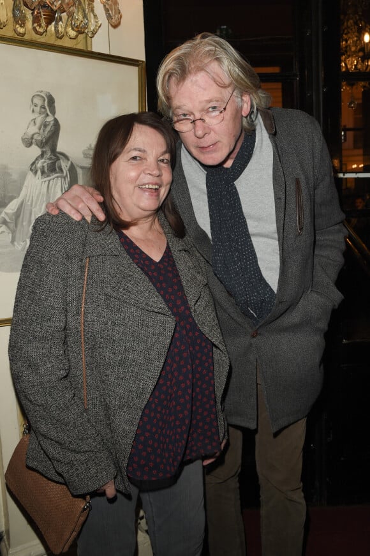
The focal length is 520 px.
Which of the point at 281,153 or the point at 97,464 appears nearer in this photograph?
the point at 97,464

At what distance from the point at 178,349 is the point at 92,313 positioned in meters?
0.28

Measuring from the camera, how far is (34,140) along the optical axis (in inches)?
73.4

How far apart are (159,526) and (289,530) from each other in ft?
2.14

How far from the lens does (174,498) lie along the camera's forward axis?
1.65 m

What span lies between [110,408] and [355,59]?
2016mm

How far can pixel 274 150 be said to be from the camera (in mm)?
1747

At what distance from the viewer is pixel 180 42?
235cm

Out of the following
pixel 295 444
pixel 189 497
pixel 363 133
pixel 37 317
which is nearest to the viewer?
pixel 37 317

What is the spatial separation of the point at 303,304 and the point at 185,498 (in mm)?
763

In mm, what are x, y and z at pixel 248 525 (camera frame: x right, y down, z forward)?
(318, 1238, 2600)

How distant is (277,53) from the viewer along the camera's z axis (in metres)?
2.50

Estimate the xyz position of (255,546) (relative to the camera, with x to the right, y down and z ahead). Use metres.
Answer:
(0.33, 1.26, 2.43)

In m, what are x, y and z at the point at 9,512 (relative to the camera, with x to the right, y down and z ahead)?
(-0.71, 0.94, 2.09)

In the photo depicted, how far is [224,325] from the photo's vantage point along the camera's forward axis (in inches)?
73.4

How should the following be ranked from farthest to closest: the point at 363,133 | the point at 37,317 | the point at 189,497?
the point at 363,133, the point at 189,497, the point at 37,317

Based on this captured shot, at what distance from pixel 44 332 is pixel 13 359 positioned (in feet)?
0.40

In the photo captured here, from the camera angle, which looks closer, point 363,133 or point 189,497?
point 189,497

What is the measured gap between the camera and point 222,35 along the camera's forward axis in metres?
2.42

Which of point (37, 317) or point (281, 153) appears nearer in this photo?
point (37, 317)

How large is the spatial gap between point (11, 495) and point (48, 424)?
2.77ft

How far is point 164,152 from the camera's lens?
63.9 inches

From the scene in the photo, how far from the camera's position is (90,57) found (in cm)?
195
